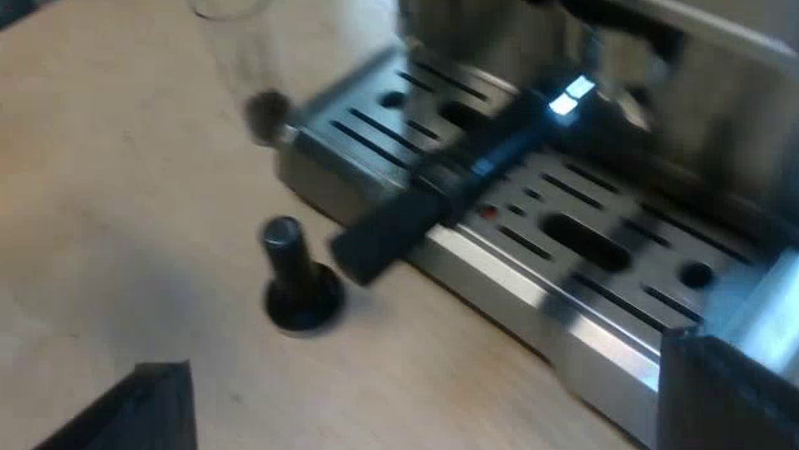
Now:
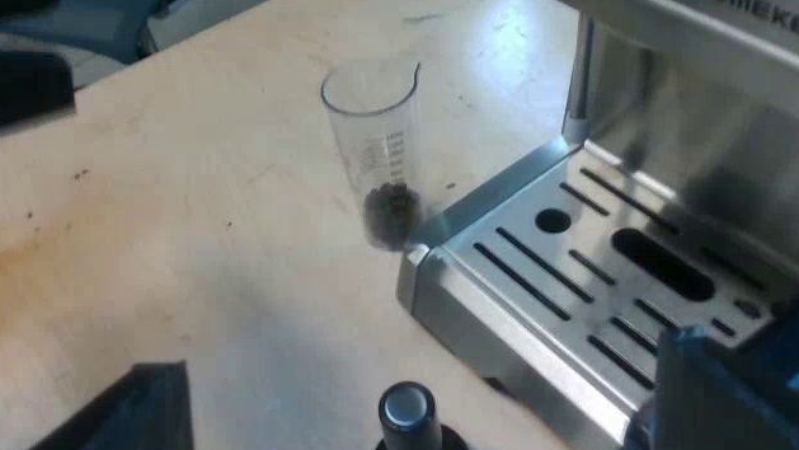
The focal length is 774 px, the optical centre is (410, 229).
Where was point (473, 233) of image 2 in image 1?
[329, 114]
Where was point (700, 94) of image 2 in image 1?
out of view
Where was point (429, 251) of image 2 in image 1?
[296, 129]
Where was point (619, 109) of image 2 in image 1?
[435, 8]
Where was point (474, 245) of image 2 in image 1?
[330, 123]
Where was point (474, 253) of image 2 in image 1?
[331, 129]
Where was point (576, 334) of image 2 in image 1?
hidden
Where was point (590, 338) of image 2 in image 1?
hidden
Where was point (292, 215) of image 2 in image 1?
[184, 126]
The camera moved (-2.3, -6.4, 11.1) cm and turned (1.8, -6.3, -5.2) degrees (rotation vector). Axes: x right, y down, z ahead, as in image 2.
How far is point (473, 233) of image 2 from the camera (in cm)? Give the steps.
Same point in image 1: (329, 114)
Lens distortion: small
Corrected for the turn = (329, 114) rotated by (-1.8, 6.3, 5.2) degrees = (424, 136)
Parallax in y = 136 - 233 = -97 px
Pixels from centre = 136 - 229 = -93 px
Depth = (focal length * move down - pixels from centre * move ahead) / parallax = (774 * (-6.4) - (-93) * 11.1) / (-97) = (-4953.6 - (-1032.3)) / (-97) = -3921.3 / (-97) = 40.4 cm
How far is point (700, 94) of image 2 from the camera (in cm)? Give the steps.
Same point in image 1: out of view, so can't triangulate
Depth by eye ~ 35.8 cm
